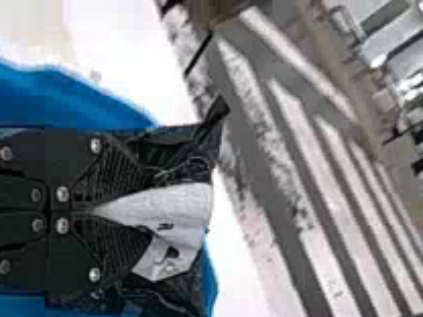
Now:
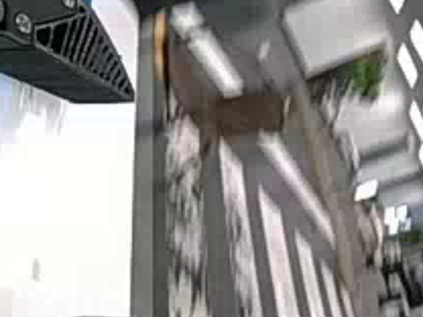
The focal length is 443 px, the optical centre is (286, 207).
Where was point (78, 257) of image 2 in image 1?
[136, 71]
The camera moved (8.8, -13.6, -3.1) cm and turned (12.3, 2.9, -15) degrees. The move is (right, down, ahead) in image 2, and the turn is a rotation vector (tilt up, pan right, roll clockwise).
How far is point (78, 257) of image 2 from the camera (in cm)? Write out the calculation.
Same point in image 1: (136, 71)
Lens distortion: small
Without the rotation = (136, 71) rotated by (-12.3, -2.9, 15) degrees = (146, 132)
Shift in y = 132 − 257 = -125 px
Pixels from centre = 132 − 207 = -75 px
Depth = (focal length × move down − pixels from centre × move ahead) ÷ shift = (443 × (-13.6) − (-75) × (-3.1)) ÷ (-125) = (-6024.8 − 232.5) ÷ (-125) = -6257.3 ÷ (-125) = 50.1 cm
